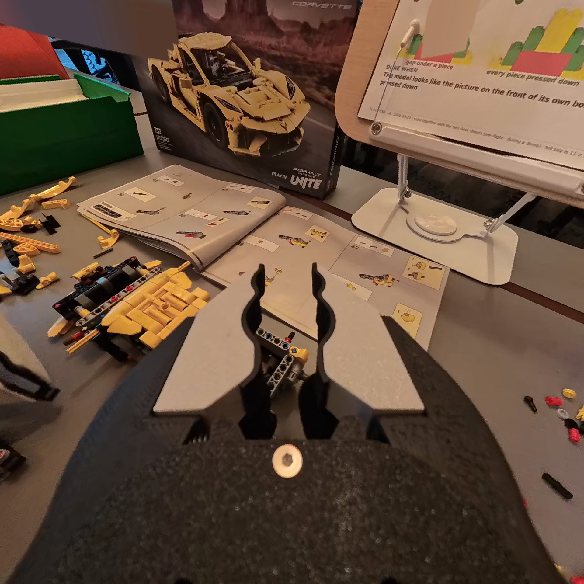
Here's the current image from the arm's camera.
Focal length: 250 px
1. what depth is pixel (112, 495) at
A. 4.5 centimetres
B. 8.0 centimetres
A. 4.5 centimetres
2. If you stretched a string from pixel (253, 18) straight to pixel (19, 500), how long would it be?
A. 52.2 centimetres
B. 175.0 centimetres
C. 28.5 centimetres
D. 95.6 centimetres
A. 52.2 centimetres
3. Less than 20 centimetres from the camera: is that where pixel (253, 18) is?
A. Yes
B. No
B. No
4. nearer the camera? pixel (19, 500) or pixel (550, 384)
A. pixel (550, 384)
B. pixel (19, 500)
B. pixel (19, 500)
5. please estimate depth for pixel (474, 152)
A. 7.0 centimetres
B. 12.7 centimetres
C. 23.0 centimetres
C. 23.0 centimetres
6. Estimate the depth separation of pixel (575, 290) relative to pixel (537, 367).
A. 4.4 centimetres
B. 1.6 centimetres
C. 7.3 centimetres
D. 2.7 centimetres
C. 7.3 centimetres
